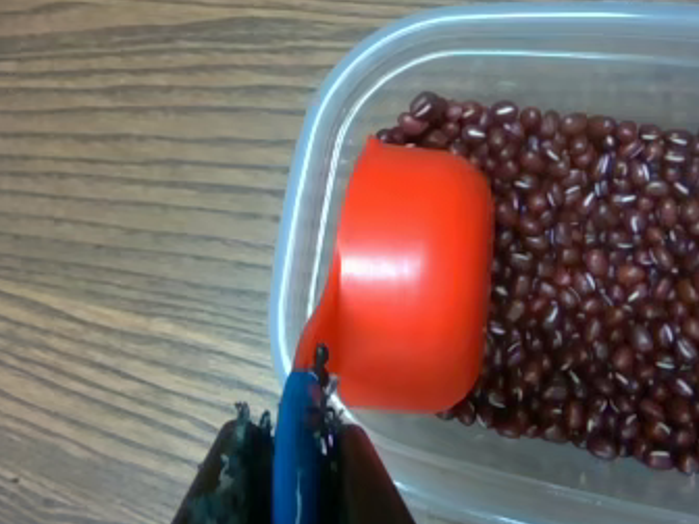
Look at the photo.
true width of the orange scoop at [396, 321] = 1.4 in
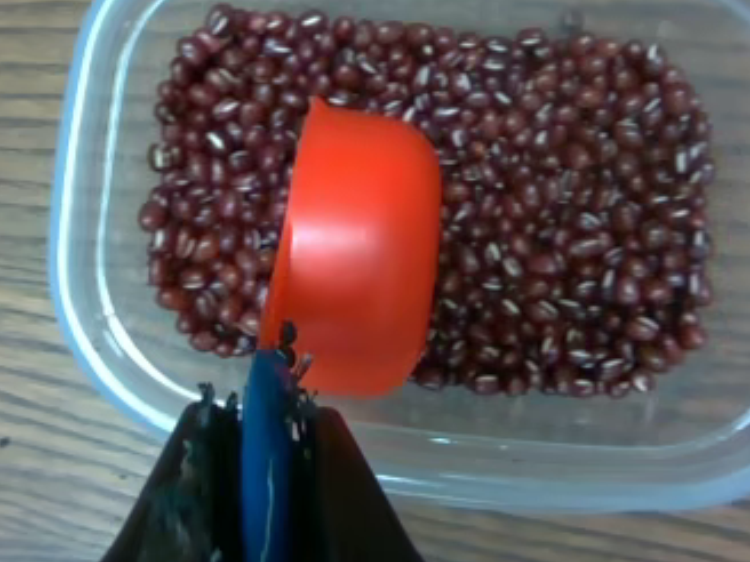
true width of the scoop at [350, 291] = 1.2 in
